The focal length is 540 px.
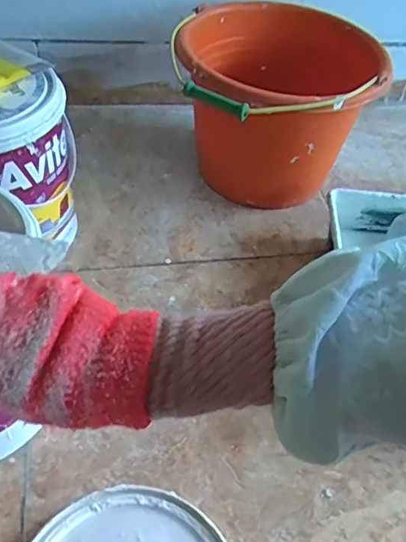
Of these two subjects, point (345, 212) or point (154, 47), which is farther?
point (154, 47)

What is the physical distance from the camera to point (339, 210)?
703 millimetres

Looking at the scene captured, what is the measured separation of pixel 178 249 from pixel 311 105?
23.8 centimetres

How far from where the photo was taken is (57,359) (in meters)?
0.296

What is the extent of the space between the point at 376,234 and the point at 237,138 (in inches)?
9.03

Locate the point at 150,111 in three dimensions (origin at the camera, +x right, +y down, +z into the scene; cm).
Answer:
(-8.9, -26.8, 91.3)

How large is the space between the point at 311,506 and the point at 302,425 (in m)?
0.254

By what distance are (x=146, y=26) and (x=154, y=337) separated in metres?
0.665

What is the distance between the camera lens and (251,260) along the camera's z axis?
2.271 ft

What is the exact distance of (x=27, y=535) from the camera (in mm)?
458

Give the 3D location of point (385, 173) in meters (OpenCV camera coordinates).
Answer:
(0.289, -0.154, 0.850)

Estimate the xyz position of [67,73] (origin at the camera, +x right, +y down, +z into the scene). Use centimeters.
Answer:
(-21.7, -31.7, 86.9)

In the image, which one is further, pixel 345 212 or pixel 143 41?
pixel 143 41

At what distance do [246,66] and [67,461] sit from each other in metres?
0.610

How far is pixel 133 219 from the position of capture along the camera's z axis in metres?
0.727

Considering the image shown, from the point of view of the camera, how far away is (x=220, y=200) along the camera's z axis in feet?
2.484

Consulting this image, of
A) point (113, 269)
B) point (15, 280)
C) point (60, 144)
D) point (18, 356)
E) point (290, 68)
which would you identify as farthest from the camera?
point (290, 68)

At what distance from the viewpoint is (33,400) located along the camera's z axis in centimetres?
29.6

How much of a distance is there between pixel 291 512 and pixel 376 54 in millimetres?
559

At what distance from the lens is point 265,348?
0.951ft

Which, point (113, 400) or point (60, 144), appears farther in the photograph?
point (60, 144)

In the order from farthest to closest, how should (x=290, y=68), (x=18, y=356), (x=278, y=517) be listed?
(x=290, y=68) > (x=278, y=517) > (x=18, y=356)

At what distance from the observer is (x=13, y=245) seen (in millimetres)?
409
